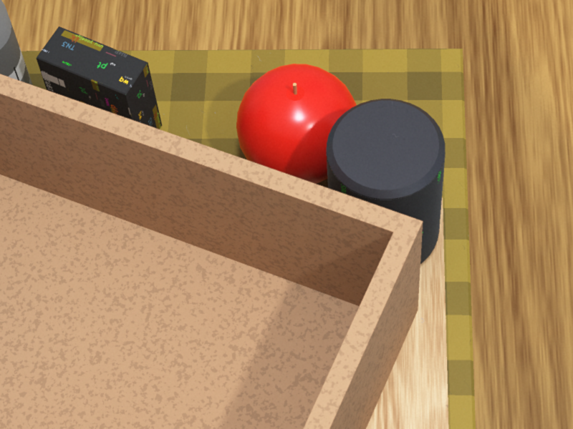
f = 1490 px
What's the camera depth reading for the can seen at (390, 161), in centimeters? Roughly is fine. 92
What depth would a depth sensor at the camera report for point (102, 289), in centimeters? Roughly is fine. 101
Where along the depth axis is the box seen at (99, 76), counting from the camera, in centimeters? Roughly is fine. 100
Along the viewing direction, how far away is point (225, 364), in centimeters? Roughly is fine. 97
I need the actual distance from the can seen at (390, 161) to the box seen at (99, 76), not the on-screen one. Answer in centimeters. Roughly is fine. 22
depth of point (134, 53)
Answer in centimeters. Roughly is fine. 111
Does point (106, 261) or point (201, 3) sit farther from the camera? point (201, 3)
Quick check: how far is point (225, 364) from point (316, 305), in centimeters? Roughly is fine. 7
